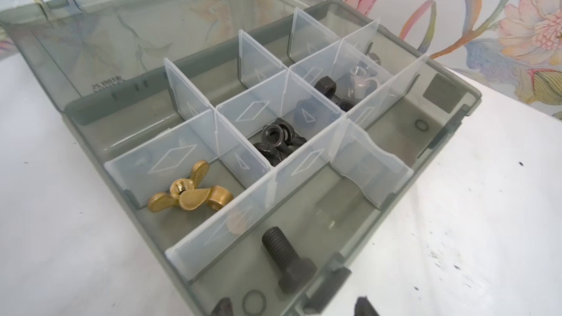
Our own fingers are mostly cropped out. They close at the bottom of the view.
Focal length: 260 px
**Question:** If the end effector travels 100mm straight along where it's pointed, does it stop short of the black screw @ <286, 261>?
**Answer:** no

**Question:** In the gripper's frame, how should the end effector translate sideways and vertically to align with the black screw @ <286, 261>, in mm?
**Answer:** 6mm left; 44mm down

